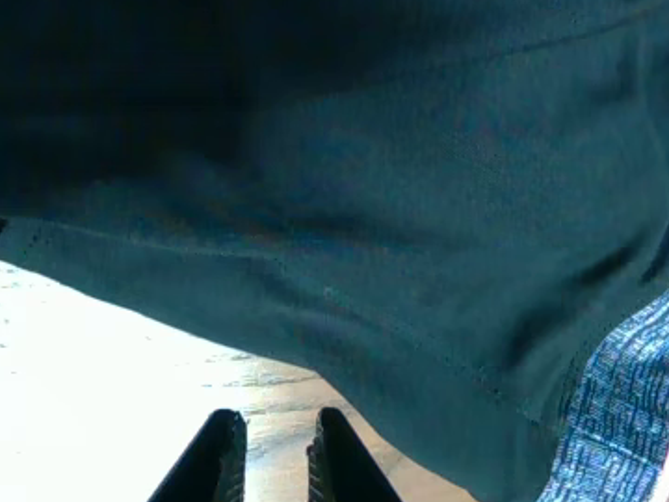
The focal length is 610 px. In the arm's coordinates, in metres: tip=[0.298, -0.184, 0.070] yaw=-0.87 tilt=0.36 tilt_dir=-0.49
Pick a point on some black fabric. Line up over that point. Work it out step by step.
Black fabric: pixel (352, 123)
Where the gripper would land: (171, 266)
Gap right in the image ≈ 0.049 m
Gap up in the image ≈ 0.037 m
Image right, in the arm's axes = (cos(yaw), sin(yaw)) = (cos(-0.87), sin(-0.87)) = (0.645, -0.764)
Image up, in the arm's axes = (-sin(yaw), cos(yaw)) = (0.764, 0.645)
Move = gap right × image right + gap up × image up = 0.049 × (0.645, -0.764) + 0.037 × (0.764, 0.645) = (0.060, -0.014) m
Target = tip + move = (0.298, -0.184) + (0.060, -0.014) = (0.358, -0.198) m
Distance to move = √(0.060² + (-0.014)²) = 0.062 m
Lined up before moving (within 0.02 m)? 0.062 ≥ 0.02, so no
